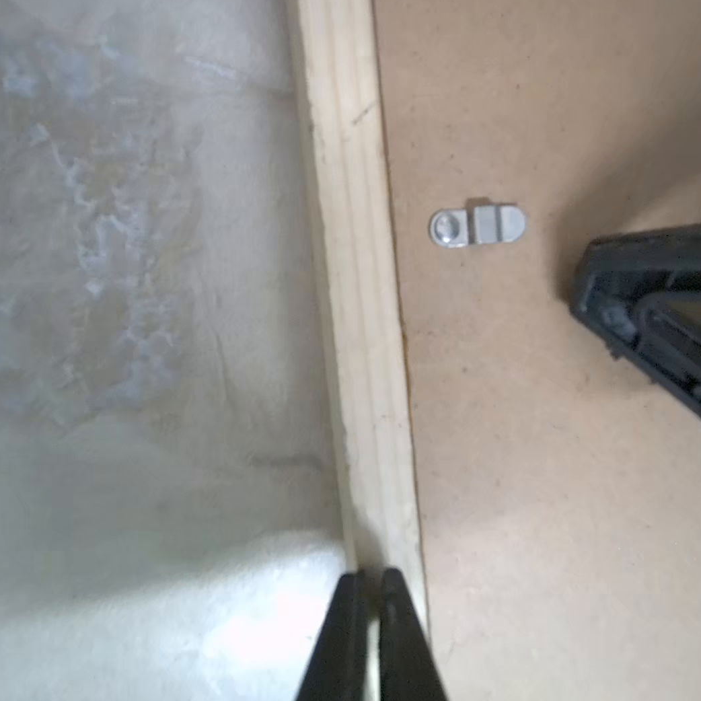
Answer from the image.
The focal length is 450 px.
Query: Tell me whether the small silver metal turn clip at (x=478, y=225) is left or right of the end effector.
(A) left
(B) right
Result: (B) right
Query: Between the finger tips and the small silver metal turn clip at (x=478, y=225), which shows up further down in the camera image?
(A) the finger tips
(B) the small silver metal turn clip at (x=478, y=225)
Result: (A) the finger tips
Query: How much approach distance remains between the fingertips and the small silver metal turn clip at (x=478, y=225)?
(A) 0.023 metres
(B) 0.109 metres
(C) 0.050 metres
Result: (C) 0.050 metres
